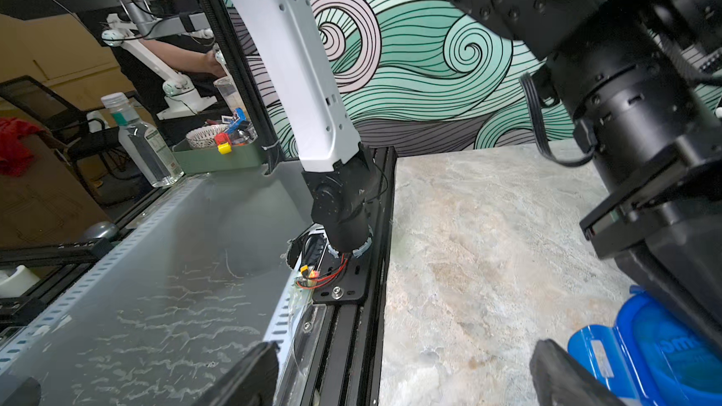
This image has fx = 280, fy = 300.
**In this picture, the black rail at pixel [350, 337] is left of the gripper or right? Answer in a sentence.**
The side of the gripper that the black rail at pixel [350, 337] is on is the left.

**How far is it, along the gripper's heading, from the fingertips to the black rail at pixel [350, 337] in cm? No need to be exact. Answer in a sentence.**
For the fingertips to be even with the black rail at pixel [350, 337], the arm must advance 16 cm.

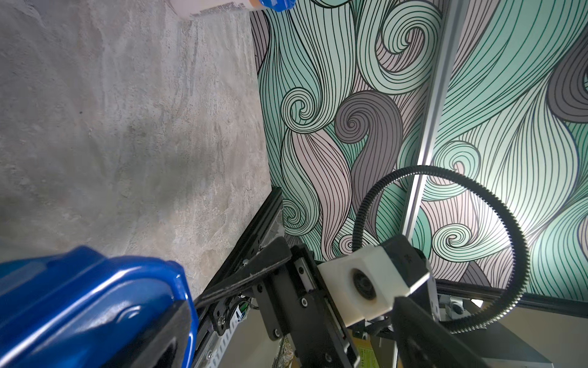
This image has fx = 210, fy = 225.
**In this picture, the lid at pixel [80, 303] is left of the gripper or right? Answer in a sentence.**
The side of the gripper that the lid at pixel [80, 303] is on is the left.

